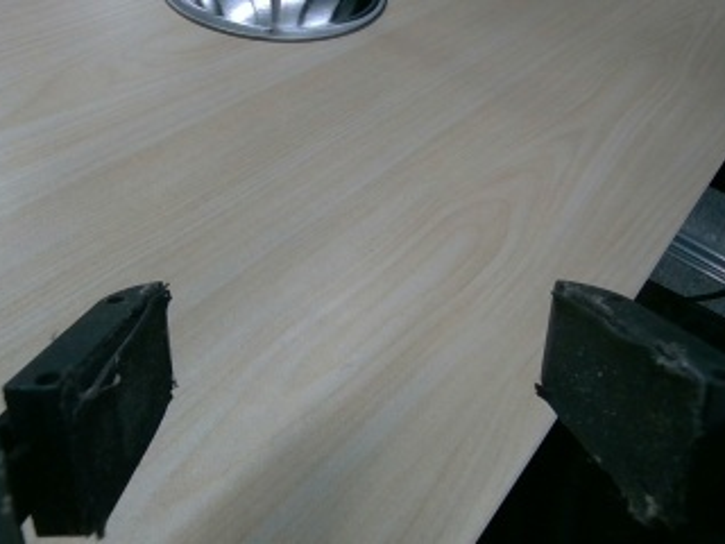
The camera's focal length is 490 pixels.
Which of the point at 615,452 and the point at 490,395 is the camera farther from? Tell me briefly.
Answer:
I think the point at 490,395.
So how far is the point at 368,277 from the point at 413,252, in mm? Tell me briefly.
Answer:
I'd say 24 mm.
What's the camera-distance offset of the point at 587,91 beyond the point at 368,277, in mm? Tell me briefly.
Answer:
113 mm, approximately.
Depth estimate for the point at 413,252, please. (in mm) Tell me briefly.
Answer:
The depth is 196 mm.
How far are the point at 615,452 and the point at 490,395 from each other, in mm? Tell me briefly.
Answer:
About 86 mm apart.
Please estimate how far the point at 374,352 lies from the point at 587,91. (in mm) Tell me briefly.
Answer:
I'd say 225 mm.
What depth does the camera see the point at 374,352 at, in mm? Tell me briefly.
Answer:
It's about 166 mm away.
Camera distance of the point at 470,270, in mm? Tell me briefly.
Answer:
About 195 mm from the camera.
